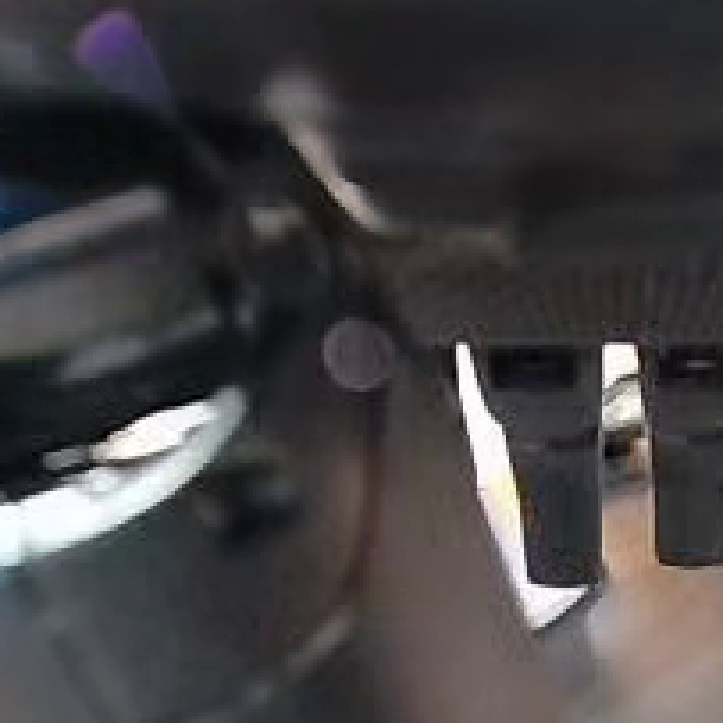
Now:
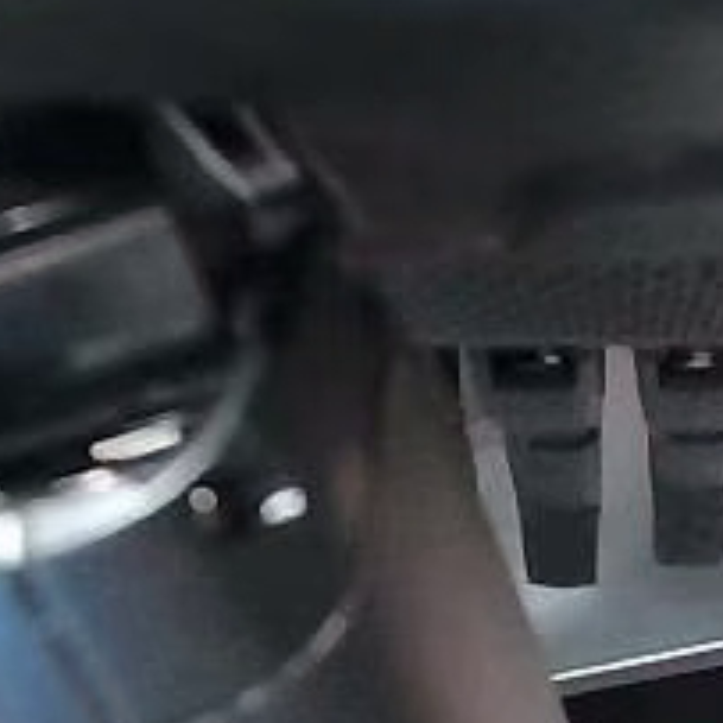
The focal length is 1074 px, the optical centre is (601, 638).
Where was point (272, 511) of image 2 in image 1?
moved
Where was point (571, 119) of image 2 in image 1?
on the gripper
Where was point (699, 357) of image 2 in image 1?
on the gripper
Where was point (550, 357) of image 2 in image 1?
on the gripper
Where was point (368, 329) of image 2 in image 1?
on the gripper
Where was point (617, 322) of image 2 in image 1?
on the gripper
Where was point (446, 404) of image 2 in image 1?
on the gripper
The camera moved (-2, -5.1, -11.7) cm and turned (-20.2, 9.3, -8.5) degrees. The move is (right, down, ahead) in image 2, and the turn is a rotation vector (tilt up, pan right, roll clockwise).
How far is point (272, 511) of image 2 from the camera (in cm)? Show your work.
Same point in image 1: it moved, so can't triangulate
Depth by eye ≈ 5.5 cm
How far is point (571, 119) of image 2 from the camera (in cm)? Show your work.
Same point in image 1: it moves with the camera, so can't triangulate
Depth by eye ≈ 5.2 cm
